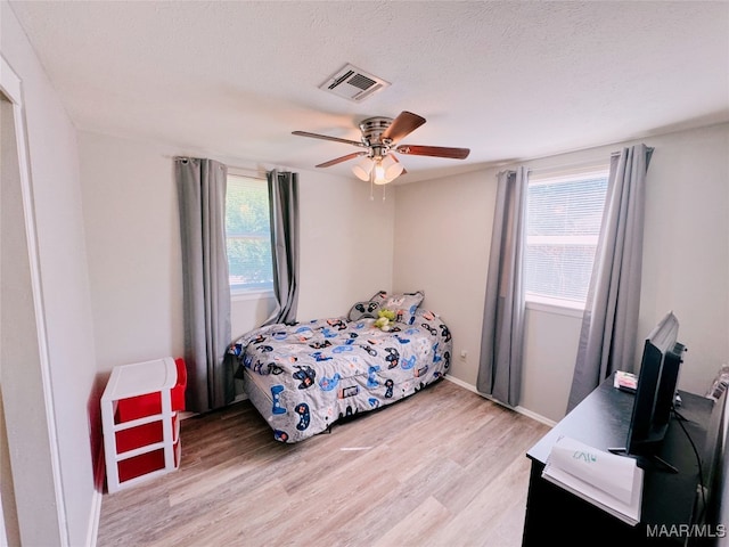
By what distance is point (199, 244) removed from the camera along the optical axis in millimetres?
2523

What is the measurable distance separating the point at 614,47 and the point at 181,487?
318 cm

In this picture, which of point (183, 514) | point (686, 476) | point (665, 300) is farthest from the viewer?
point (665, 300)

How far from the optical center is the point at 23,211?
1.02m

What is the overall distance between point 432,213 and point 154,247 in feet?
9.21

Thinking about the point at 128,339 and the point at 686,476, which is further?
the point at 128,339

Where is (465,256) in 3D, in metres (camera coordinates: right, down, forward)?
(1.09, -0.18, 3.25)

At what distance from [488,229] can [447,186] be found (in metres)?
0.72

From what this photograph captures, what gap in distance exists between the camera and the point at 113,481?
6.09 ft

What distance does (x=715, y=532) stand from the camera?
0.92 meters

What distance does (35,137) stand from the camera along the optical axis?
116 cm

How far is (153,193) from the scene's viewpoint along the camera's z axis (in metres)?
2.44

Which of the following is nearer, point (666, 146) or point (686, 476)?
point (686, 476)

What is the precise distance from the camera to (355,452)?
7.39ft

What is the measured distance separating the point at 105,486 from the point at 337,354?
168 cm

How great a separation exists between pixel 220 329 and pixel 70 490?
149 centimetres

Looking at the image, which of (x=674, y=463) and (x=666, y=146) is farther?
(x=666, y=146)

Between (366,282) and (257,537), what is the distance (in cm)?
271

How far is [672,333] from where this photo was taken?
1.36 meters

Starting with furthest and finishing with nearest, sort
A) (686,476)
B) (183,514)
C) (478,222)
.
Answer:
(478,222), (183,514), (686,476)

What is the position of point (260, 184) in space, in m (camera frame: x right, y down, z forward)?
(-1.04, -0.90, 3.01)

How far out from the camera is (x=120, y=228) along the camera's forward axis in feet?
7.60

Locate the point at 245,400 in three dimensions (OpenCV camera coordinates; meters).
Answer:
(-1.18, 1.26, 2.97)
